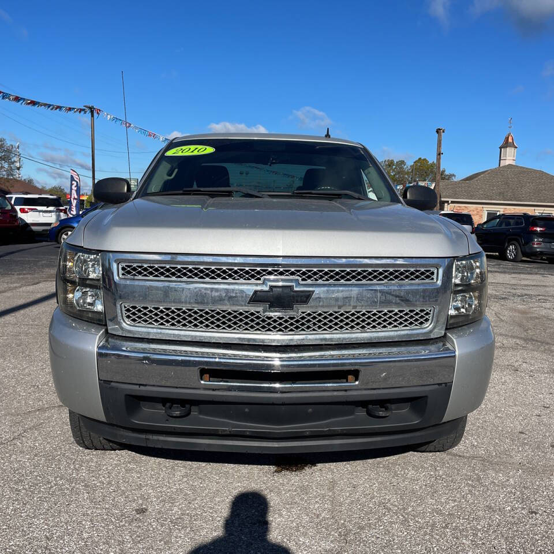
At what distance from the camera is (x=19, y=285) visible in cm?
925

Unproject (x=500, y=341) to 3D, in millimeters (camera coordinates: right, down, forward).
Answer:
(2448, 706, 6098)

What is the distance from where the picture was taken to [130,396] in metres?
2.38

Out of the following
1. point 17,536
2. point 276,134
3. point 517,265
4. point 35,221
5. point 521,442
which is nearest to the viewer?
point 17,536

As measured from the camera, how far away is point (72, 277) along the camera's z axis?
2557 mm

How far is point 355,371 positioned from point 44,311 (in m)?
5.69

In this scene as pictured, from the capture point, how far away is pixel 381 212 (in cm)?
300

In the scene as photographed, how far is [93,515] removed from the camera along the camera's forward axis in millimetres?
2479

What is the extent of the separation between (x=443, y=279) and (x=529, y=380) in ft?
8.85

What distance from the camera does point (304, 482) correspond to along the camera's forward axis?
2.81 metres

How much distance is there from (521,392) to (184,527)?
3014mm

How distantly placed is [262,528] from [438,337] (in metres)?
1.15

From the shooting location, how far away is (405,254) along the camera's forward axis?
2.48 metres

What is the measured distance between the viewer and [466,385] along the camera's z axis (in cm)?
249

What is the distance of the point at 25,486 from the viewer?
2.70 m

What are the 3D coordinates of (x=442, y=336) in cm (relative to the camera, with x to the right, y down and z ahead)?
(76, 27, 255)

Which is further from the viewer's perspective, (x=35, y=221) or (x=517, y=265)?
(x=35, y=221)

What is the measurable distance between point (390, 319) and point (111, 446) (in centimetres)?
165

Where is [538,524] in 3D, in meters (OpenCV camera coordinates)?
(1.16, 1.10, 2.46)

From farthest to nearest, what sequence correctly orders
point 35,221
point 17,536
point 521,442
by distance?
point 35,221
point 521,442
point 17,536

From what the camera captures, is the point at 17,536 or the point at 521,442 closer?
the point at 17,536

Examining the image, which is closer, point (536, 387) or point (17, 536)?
point (17, 536)

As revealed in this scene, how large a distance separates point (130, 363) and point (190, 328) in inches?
11.4
